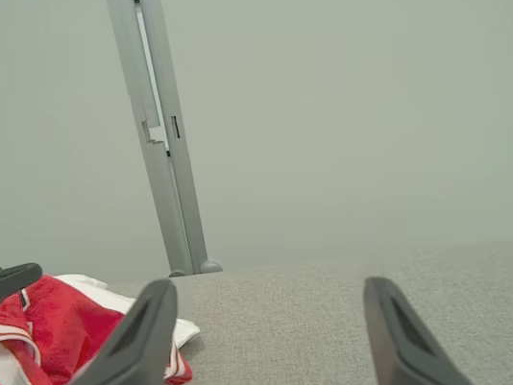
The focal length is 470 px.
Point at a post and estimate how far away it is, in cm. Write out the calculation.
Position in the image: (147, 104)
Endpoints: (128, 96), (176, 86)
Span in the image = √((176 − 128)² + (96 − 86)²) = 49 px
Real span ≈ 7.7 cm
Distance = focal length × real span ÷ span in the image = 470 × 7.7 ÷ 49 = 73.9 cm
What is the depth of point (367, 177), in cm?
80.6
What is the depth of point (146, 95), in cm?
74.9
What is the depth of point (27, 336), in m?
0.272
